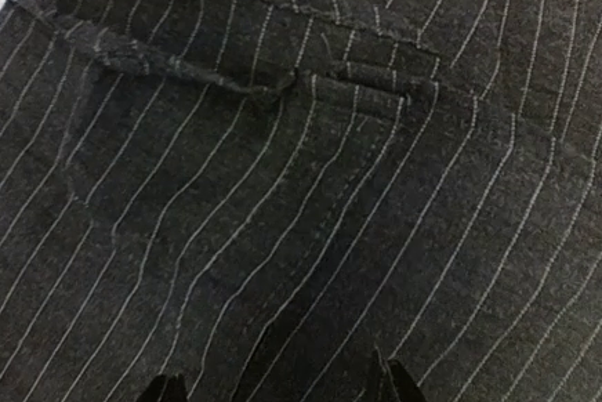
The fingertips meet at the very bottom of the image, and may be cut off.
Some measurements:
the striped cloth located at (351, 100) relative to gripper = Right by 2.6 centimetres; up by 4.3 centimetres; forward by 6.6 centimetres
